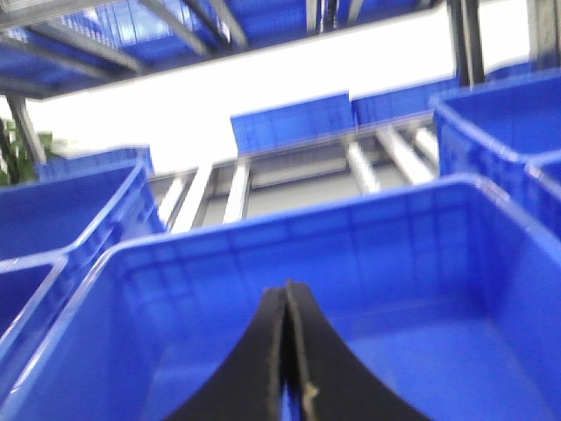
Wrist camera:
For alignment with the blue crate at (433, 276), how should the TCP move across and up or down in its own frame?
Right 18.1 centimeters and down 19.7 centimeters.

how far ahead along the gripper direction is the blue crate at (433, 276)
35.9 centimeters.

